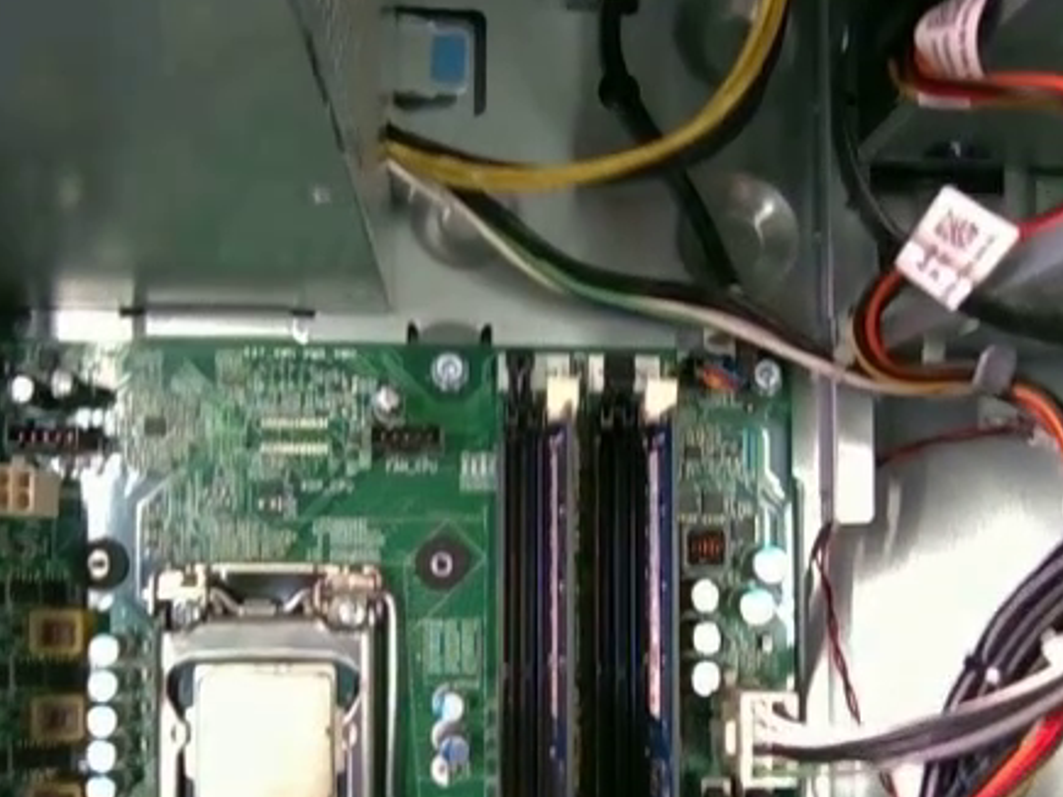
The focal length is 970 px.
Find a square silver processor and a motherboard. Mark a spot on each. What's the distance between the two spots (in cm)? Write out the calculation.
Square silver processor: at (265, 715), depth ≈ 20.8 cm
Motherboard: at (194, 678), depth ≈ 20.8 cm
Difference in the image plane ≈ 1.7 cm
Depth difference = 20.8 - 20.8 = 0.0 cm
Total distance = √(difference in the image plane² + depth difference²) = √(1.7² + 0.0²) = 1.7 cm
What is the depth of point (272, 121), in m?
0.125
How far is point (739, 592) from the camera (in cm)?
21.7
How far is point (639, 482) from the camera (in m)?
0.209
